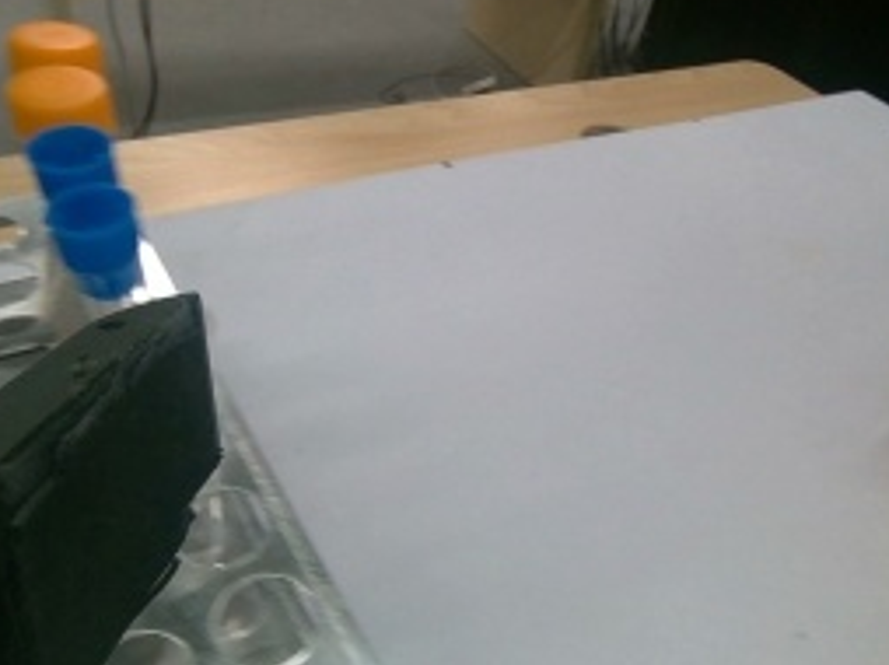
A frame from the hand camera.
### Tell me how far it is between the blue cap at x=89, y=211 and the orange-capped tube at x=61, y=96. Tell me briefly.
It's about 43 mm.

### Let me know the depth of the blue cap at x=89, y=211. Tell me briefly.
I'd estimate 146 mm.

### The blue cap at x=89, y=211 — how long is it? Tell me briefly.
Probably 22 mm.

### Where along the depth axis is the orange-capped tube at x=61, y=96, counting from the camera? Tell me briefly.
170 mm from the camera.

